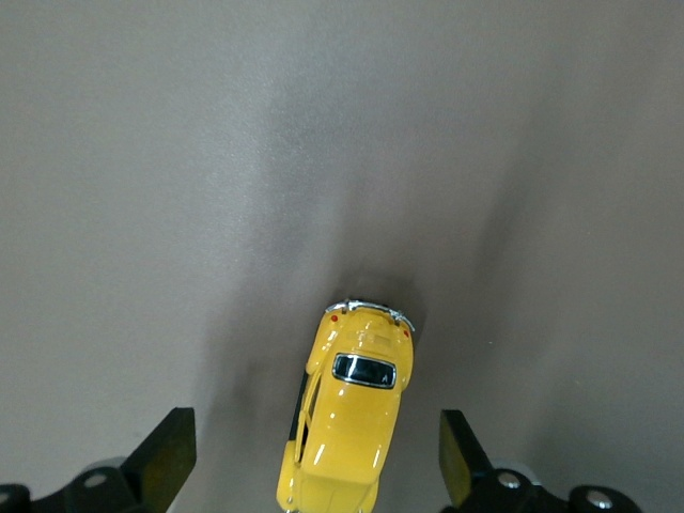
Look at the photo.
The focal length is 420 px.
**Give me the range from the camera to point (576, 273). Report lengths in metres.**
0.193 metres.

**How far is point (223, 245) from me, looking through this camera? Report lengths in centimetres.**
18.6 centimetres.

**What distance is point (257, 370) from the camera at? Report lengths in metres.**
0.196 metres.

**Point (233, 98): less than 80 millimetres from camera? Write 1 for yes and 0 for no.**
0

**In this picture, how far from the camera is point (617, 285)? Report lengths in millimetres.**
195 millimetres.

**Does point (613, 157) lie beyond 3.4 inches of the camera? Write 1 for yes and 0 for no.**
1

